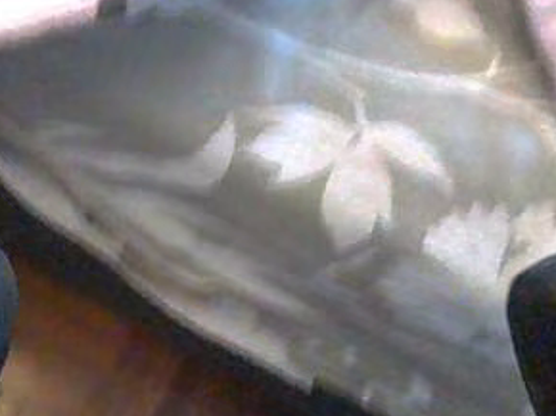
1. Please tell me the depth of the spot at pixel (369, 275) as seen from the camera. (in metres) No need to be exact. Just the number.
0.35
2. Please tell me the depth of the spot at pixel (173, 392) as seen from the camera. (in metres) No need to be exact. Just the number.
0.67
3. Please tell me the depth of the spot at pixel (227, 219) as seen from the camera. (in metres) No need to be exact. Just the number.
0.36
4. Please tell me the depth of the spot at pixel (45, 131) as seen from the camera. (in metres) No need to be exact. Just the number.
0.36
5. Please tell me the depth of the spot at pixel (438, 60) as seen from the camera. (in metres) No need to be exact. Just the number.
0.32
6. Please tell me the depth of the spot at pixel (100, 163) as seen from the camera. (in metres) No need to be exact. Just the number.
0.36
